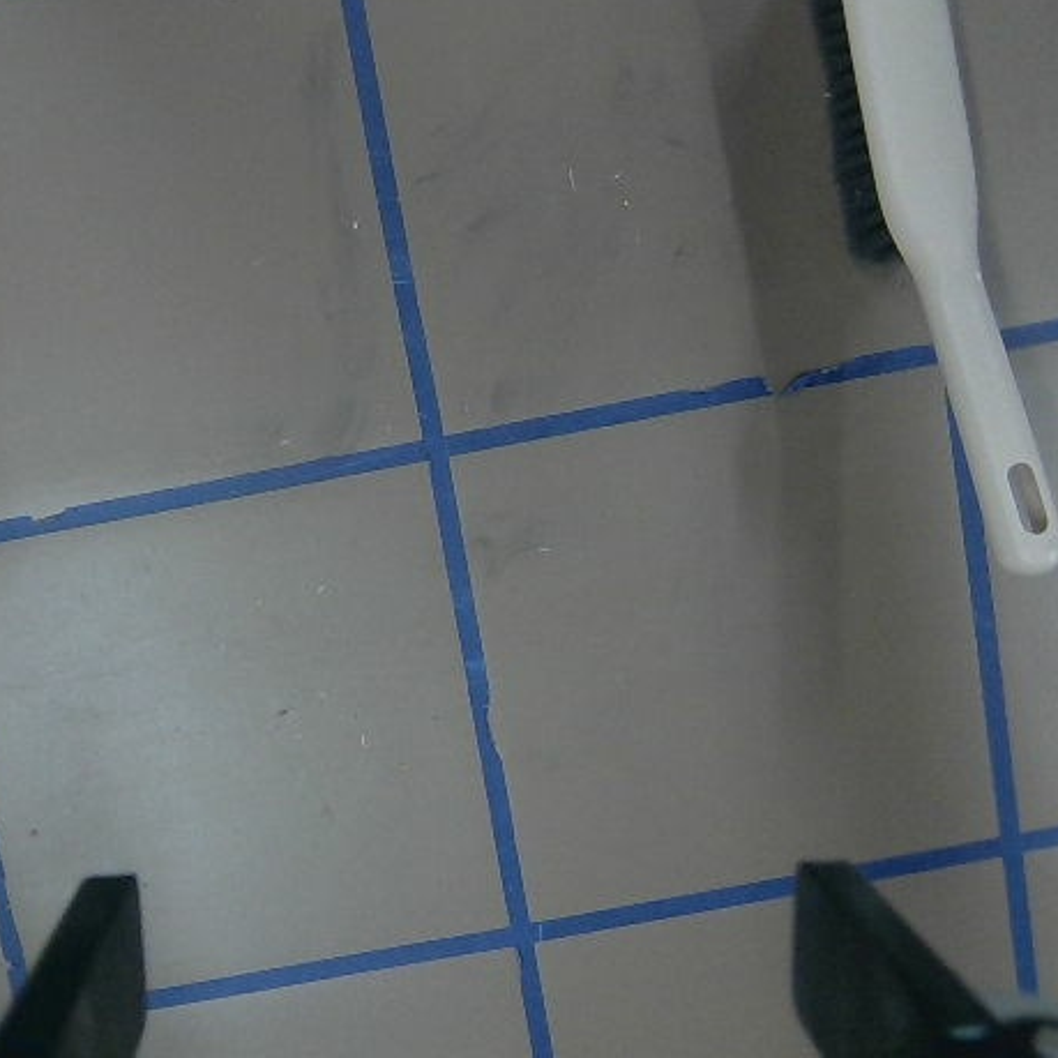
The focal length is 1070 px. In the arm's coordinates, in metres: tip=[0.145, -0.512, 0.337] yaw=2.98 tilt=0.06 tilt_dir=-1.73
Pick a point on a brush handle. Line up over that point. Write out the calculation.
Brush handle: at (1024, 526)
Where the gripper would land: (413, 603)
Error right in the picture ≈ 0.231 m
Error up in the picture ≈ 0.036 m
Picture right, in the arm's axes = (cos(yaw), sin(yaw)) = (cos(2.98), sin(2.98)) = (-0.987, 0.161)
Picture up, in the arm's axes = (-sin(yaw), cos(yaw)) = (-0.161, -0.987)
Move = error right * picture right + error up * picture up = 0.231 * (-0.987, 0.161) + 0.036 * (-0.161, -0.987) = (-0.234, 0.002) m
Goal = tip + move = (0.145, -0.512) + (-0.234, 0.002) = (-0.089, -0.510) m
Distance to move = sqrt((-0.234)^2 + 0.002^2) = 0.234 m
Lined up to begin with (within 0.02 m)? 0.234 >= 0.02, so no
